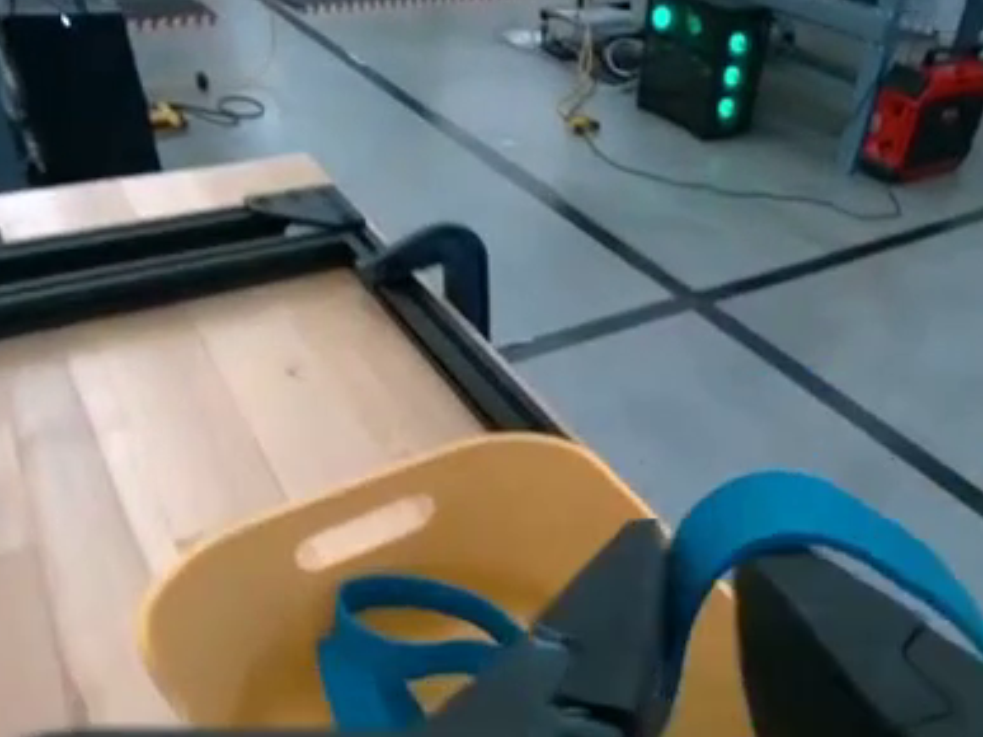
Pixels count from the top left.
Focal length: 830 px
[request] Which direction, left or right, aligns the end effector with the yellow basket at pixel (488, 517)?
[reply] Should be left.
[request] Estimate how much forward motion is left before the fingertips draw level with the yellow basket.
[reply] About 16.3 centimetres.
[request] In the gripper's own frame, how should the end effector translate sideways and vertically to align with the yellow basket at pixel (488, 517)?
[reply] Move 5.2 centimetres to the left and 7.5 centimetres down.
